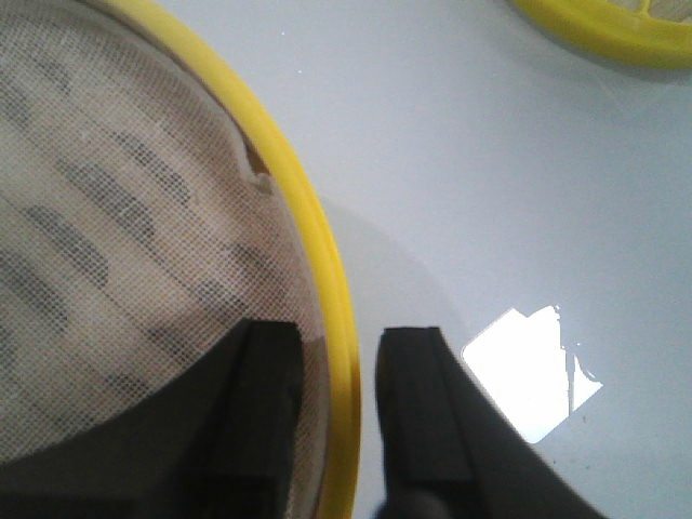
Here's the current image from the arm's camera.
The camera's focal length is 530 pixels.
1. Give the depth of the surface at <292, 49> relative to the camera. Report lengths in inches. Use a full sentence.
The z-distance from the camera to the surface at <292, 49> is 9.9 inches.
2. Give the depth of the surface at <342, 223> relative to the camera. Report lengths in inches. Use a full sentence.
The z-distance from the camera to the surface at <342, 223> is 9.6 inches.
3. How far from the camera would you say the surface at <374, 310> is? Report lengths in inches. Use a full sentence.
The surface at <374, 310> appears at a camera distance of 9.4 inches.
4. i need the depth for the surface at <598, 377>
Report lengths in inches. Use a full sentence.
Looking through the camera, the surface at <598, 377> is about 9.6 inches away.
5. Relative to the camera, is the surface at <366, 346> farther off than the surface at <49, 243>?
Yep.
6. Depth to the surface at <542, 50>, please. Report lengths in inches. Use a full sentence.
In camera coordinates, the surface at <542, 50> has a depth of 10.4 inches.
